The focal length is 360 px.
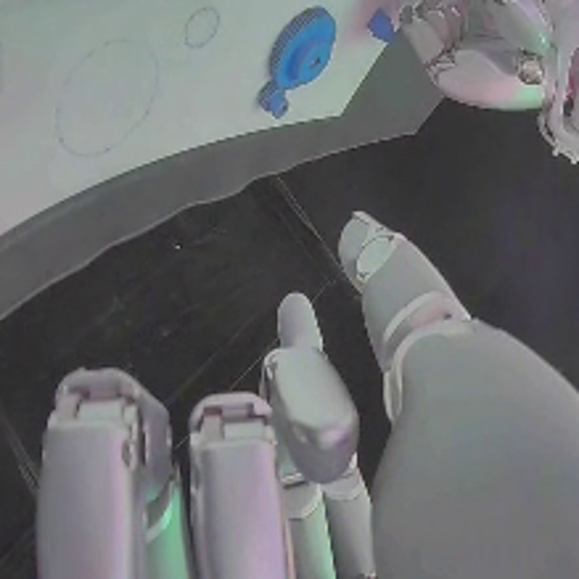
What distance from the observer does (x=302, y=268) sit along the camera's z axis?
104.5cm

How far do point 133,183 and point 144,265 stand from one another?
574mm

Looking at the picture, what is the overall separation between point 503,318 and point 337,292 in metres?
0.513

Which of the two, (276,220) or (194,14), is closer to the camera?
(194,14)

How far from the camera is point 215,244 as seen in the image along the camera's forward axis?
2.987 ft

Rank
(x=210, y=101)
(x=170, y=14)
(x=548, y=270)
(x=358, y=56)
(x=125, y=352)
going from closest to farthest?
(x=170, y=14) < (x=210, y=101) < (x=358, y=56) < (x=125, y=352) < (x=548, y=270)

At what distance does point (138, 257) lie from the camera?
799 millimetres

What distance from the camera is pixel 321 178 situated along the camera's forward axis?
1024mm

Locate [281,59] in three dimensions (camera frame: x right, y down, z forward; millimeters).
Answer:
(-13, -141, 264)

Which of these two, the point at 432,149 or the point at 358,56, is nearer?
the point at 358,56

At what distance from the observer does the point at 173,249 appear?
2.776ft

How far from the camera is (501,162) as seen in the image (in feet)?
2.804

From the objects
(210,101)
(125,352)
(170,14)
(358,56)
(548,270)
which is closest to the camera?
(170,14)

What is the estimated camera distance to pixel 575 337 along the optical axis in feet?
2.857

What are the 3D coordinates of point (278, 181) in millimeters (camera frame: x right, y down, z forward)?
(-38, -259, 1082)

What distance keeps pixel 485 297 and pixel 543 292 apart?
188 mm

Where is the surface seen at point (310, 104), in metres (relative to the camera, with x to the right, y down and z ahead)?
(0.016, -0.162, 0.381)

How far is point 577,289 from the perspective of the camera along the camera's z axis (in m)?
0.846

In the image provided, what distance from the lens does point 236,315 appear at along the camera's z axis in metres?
0.877

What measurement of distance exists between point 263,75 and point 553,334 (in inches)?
41.60

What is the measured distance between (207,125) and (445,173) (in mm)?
809

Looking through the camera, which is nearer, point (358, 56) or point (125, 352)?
point (358, 56)

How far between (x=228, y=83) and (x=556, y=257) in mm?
1010
